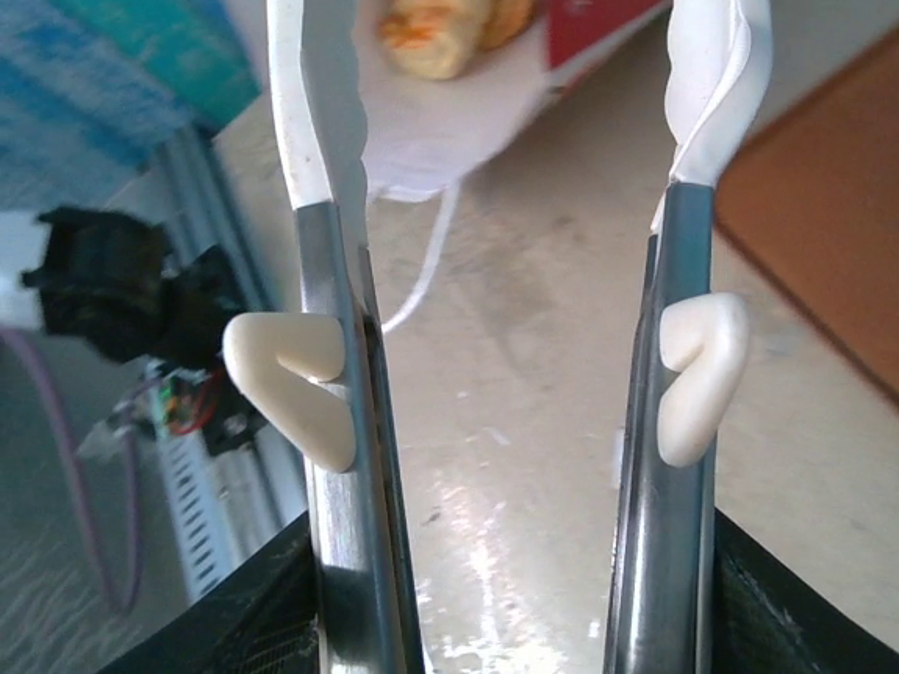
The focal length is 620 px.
What is the pale yellow pastry at pixel [443, 3]'s position relative to the fingertips, in the tool frame?
46 millimeters left; 69 millimeters up; 393 millimeters forward

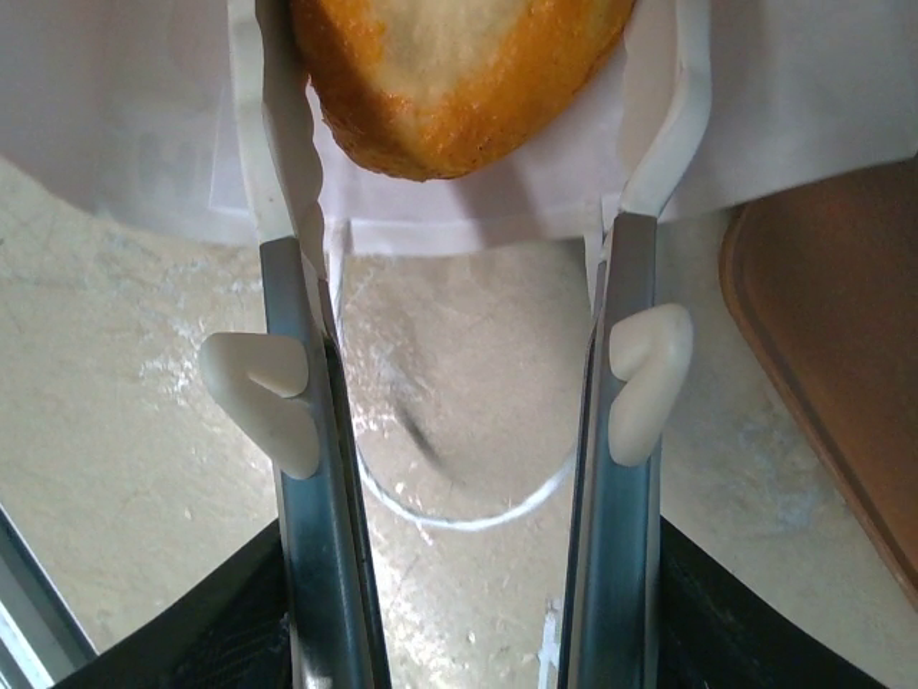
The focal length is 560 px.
What is the bun at pixel [432, 86]'s position relative to the fingertips, in the tool frame?
8 millimeters left; 66 millimeters up; 56 millimeters forward

